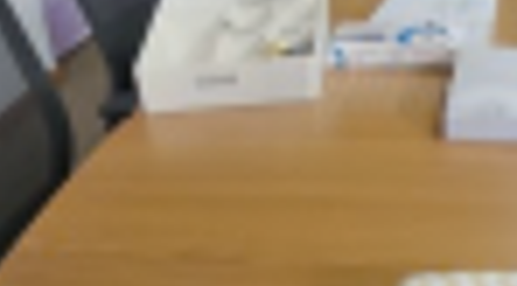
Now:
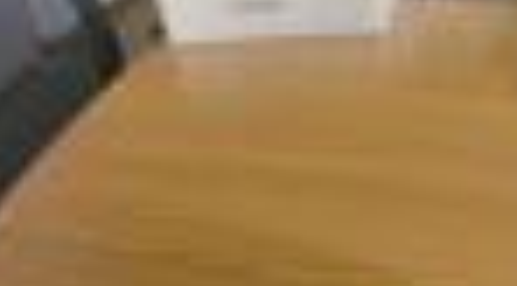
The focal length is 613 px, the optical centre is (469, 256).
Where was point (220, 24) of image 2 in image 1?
[186, 96]
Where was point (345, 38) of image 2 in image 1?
[288, 104]
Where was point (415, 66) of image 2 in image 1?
[346, 122]
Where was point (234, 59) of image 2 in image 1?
[201, 123]
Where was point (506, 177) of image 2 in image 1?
[421, 191]
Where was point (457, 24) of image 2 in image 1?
[373, 90]
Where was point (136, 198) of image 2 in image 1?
[146, 222]
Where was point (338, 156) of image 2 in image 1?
[299, 186]
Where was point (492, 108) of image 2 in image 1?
[406, 147]
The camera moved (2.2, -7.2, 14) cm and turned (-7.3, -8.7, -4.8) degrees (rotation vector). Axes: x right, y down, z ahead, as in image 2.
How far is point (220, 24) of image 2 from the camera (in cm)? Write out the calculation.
Match in image 1: (186, 96)
Lens distortion: too large to triangulate
Depth ~ 50.3 cm
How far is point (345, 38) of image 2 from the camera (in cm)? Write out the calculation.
Match in image 1: (288, 104)
Lens distortion: too large to triangulate
Depth ~ 49.6 cm
